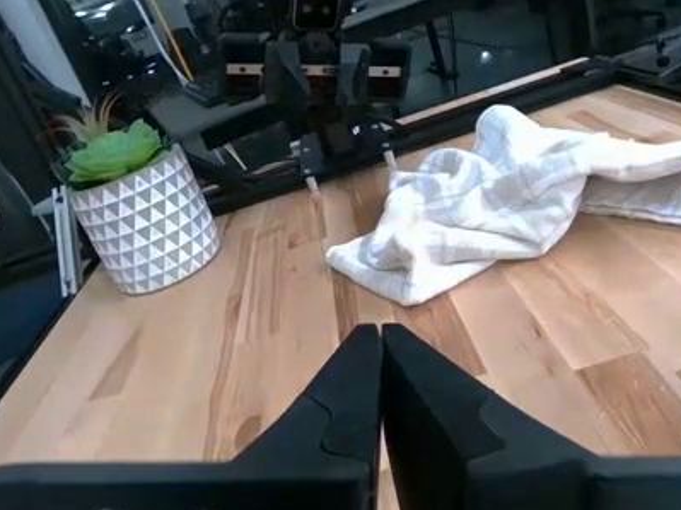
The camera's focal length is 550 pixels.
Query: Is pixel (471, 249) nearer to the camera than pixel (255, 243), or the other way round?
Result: pixel (471, 249)
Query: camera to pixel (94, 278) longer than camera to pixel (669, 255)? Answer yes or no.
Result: Yes.
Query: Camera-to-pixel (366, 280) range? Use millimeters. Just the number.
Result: 470
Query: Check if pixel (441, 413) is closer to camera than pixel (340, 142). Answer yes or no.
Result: Yes.
